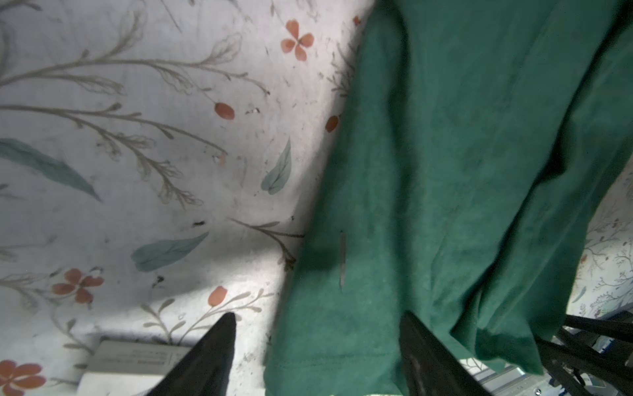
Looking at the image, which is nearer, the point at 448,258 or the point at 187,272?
the point at 187,272

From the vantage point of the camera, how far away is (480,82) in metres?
0.123

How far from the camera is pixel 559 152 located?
165 mm

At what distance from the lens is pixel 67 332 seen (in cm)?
9.5

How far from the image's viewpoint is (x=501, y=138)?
0.141 metres

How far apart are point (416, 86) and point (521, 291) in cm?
18.3

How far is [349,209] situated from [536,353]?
0.210 meters

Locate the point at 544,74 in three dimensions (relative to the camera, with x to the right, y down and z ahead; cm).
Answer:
(14.5, -7.4, 14.2)

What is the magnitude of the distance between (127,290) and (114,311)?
0.035 ft

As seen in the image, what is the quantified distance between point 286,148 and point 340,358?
4.75 inches

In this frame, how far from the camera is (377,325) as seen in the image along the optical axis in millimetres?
139

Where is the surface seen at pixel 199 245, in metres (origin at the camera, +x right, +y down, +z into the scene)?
(-0.055, 0.021, 0.105)

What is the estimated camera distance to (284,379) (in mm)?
124

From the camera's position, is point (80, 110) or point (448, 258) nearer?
point (80, 110)

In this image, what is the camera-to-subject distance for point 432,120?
0.386 feet

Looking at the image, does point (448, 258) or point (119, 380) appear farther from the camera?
point (448, 258)

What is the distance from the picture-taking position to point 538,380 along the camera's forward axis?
292mm

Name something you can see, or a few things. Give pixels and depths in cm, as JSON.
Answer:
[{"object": "label card", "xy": [134, 356], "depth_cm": 10.3}, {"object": "green t-shirt", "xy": [445, 171], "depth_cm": 12.8}]
